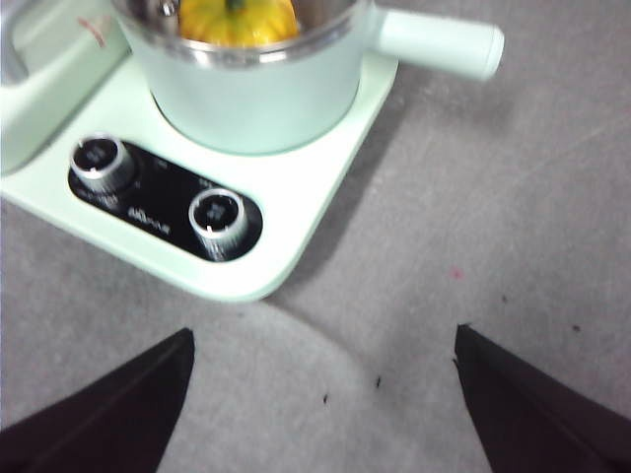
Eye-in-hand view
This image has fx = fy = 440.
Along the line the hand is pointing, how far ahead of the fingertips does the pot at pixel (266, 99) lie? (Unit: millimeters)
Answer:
Around 162mm
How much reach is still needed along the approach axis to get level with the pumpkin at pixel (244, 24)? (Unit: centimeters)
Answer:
Around 21cm
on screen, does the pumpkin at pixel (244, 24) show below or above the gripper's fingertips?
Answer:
Above
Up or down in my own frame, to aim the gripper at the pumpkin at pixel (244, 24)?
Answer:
Up
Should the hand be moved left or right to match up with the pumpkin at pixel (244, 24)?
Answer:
Left
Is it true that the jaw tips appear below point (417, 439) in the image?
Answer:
No
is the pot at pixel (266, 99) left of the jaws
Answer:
Yes
